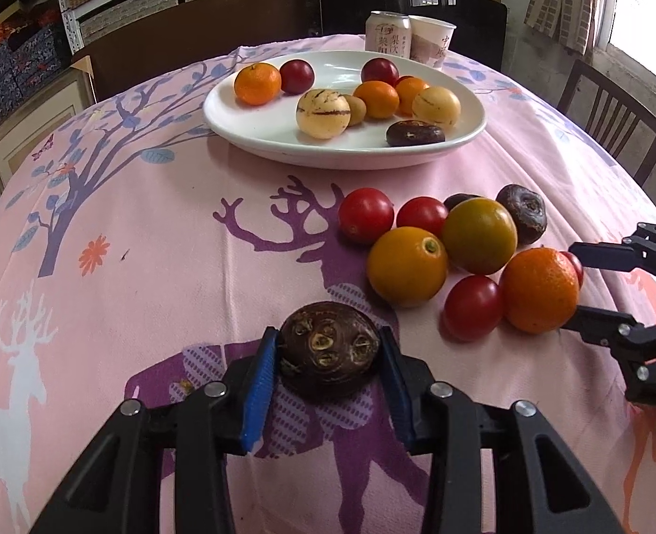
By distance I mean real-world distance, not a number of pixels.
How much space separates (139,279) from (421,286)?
15.5 cm

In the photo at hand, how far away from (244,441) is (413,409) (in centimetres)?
4.7

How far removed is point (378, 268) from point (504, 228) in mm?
61

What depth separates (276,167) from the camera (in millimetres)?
201

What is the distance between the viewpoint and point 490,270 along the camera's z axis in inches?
4.67

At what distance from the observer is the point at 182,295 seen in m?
0.142

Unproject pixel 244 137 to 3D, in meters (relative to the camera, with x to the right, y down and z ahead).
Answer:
(-0.053, -0.081, 0.164)

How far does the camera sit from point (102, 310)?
0.134 m

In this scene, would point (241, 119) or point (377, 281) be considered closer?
point (377, 281)

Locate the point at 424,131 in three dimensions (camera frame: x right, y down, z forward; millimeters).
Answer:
(66, -92, 174)

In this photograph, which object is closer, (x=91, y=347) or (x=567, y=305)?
(x=567, y=305)

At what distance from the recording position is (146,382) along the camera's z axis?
0.115m

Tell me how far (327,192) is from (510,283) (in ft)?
0.407

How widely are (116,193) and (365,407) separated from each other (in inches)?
9.62

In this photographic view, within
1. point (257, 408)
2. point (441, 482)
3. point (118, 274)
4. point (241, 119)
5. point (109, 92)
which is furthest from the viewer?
point (109, 92)

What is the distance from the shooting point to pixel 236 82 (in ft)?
0.750

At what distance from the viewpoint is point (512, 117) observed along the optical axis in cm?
26.3

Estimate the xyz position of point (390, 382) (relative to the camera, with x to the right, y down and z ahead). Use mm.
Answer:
(22, 40, 93)

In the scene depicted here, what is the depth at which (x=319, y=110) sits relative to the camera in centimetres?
18.2

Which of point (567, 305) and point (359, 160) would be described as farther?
point (359, 160)

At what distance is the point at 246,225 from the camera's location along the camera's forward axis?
16.8 centimetres

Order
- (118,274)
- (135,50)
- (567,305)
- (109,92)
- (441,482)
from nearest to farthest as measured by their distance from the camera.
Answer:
1. (441,482)
2. (567,305)
3. (118,274)
4. (135,50)
5. (109,92)

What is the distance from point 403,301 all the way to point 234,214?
0.378 ft
